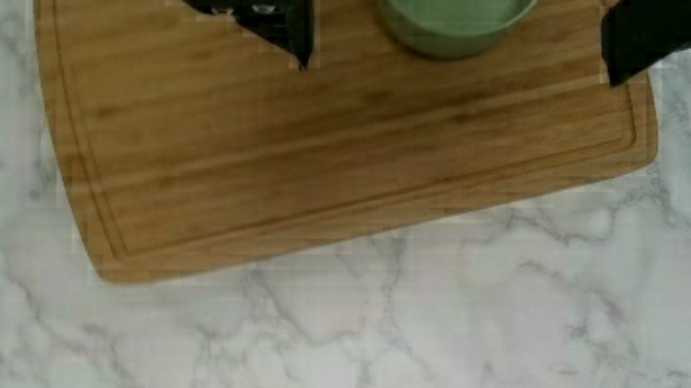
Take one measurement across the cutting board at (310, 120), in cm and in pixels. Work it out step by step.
Real size ≈ 42.9 cm
Edge pixels: (49, 120), (655, 120)
Apparent size = 655 - 49 = 606 px
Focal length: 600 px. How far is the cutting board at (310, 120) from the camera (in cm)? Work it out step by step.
Depth = focal length × real size / apparent size = 600 × 42.9 / 606 = 42.5 cm
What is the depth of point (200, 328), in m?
0.414
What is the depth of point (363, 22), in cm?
43.6
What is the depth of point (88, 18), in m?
0.433
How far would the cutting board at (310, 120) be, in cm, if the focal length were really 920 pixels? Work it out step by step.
Depth = focal length × real size / apparent size = 920 × 42.9 / 606 = 65.1 cm
